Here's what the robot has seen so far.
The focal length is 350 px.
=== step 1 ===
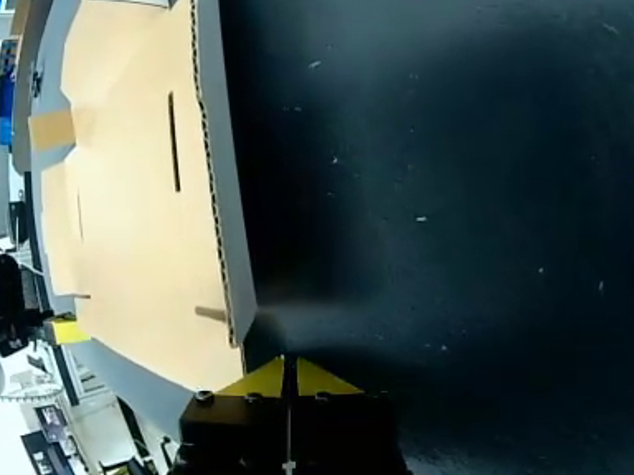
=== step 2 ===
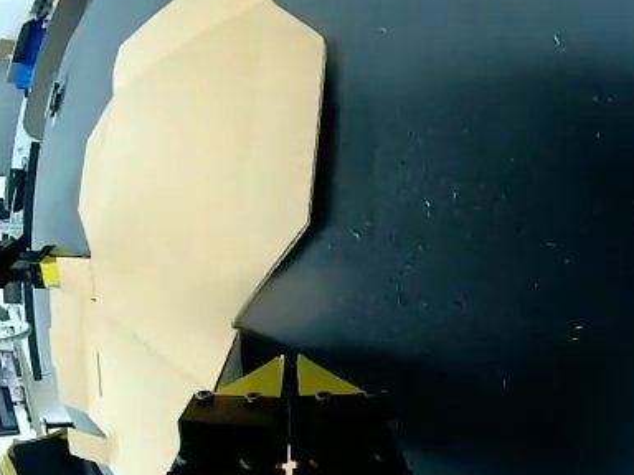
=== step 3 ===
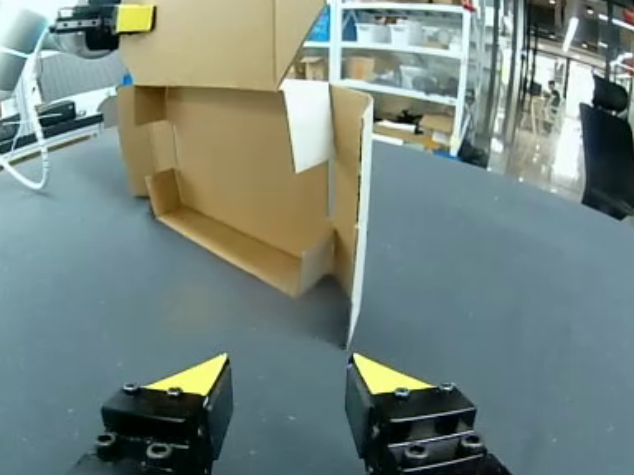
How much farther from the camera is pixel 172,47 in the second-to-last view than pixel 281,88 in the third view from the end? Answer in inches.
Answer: 3.5 inches
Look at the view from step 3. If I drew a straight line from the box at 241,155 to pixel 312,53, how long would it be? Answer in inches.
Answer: 128.8 inches
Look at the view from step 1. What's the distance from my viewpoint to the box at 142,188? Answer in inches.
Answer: 6.0 inches
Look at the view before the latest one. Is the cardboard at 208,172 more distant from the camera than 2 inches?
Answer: yes
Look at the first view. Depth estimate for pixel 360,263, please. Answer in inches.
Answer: 3.2 inches
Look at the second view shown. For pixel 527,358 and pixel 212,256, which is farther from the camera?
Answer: pixel 212,256
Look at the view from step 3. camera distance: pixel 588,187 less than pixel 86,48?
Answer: no
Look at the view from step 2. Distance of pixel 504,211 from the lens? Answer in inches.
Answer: 2.9 inches
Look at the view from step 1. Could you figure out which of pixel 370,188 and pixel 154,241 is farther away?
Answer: pixel 154,241
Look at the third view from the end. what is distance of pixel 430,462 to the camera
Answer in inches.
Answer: 2.9 inches
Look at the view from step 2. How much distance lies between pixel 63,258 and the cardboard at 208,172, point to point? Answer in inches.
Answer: 8.2 inches
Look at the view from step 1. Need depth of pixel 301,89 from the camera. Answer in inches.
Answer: 3.4 inches
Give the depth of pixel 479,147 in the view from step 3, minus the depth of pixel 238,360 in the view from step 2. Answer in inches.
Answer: 90.6 inches
